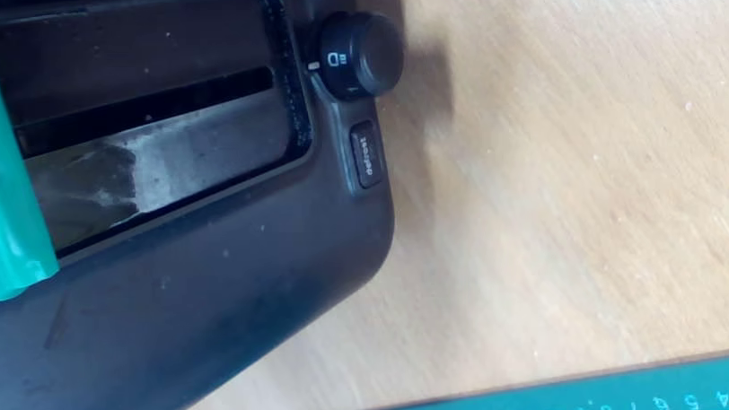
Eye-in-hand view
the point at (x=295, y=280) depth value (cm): 27.9
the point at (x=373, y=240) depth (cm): 32.4
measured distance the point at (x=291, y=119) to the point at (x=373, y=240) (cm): 7.8
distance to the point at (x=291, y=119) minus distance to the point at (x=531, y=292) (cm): -5.5
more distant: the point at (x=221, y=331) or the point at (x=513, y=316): point at (x=513, y=316)
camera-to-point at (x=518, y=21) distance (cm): 29.5
